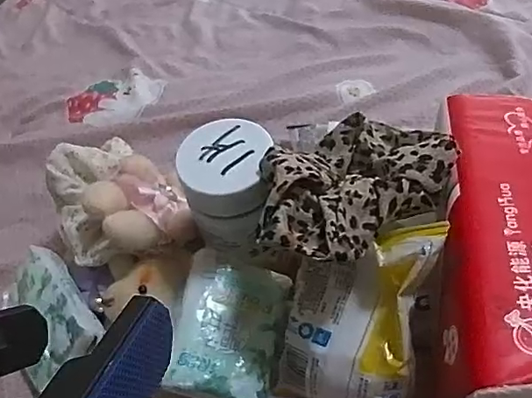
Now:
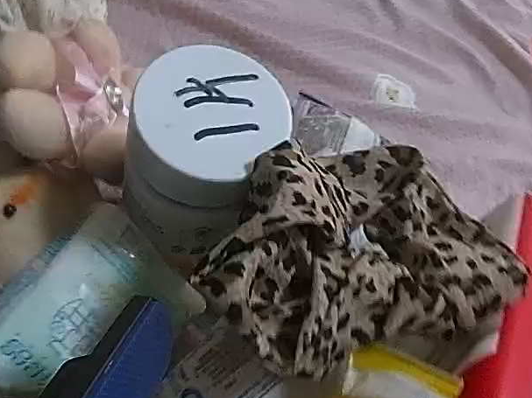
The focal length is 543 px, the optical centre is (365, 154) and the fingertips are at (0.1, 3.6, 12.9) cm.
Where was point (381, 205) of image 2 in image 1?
[351, 154]
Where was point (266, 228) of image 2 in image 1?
[280, 192]
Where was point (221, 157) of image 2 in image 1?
[242, 176]
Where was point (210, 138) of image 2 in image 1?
[231, 170]
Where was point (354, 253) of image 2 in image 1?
[341, 184]
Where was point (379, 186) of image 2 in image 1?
[348, 147]
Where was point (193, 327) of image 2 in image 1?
[288, 293]
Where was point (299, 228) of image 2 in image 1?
[298, 184]
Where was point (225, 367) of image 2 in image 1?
[315, 299]
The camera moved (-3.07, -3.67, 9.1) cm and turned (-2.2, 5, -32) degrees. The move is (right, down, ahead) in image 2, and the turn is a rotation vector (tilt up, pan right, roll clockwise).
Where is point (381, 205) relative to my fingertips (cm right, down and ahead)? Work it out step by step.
Same point in image 1: (351, 154)
Lens distortion: small
Without the rotation = (351, 154) rotated by (2.2, -5, 32) degrees = (314, 114)
Shift in y = 114 - 205 = -91 px
Pixels from centre = 114 - 154 = -40 px
Depth = (focal length * move down - pixels from centre * move ahead) / shift = (543 * (-3.67) - (-40) * 9.1) / (-91) = (-1992.81 - (-364)) / (-91) = -1628.81 / (-91) = 17.9 cm
Right of the camera = (x - centre x) * depth / focal length = (381 - 365) * 17.9 / 543 = 0.5 cm
Down from the camera = (y - centre y) * depth / focal length = (205 - 154) * 17.9 / 543 = 1.7 cm
From the fingertips = (right, down, depth) - fingertips = (0.5, 1.7, 17.9) - (0.1, 3.6, 12.9) = (0.4, -1.9, 5.0) cm
If I closed now, would that point be between the fingertips? no
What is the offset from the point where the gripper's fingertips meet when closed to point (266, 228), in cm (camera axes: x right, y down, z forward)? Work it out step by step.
Same point in image 1: (280, 192)
Lens distortion: small
Without the rotation = (280, 192) rotated by (2.2, -5, 32) degrees = (231, 108)
Shift in y = 108 - 228 = -120 px
Pixels from centre = 108 - 154 = -46 px
Depth = (focal length * move down - pixels from centre * move ahead) / shift = (543 * (-3.67) - (-46) * 9.1) / (-120) = (-1992.81 - (-418.6)) / (-120) = -1574.21 / (-120) = 13.1 cm
Right of the camera = (x - centre x) * depth / focal length = (266 - 365) * 13.1 / 543 = -2.4 cm
Down from the camera = (y - centre y) * depth / focal length = (228 - 154) * 13.1 / 543 = 1.8 cm
From the fingertips = (right, down, depth) - fingertips = (-2.4, 1.8, 13.1) - (0.1, 3.6, 12.9) = (-2.5, -1.8, 0.2) cm
If I closed now, would that point be between the fingertips? maybe
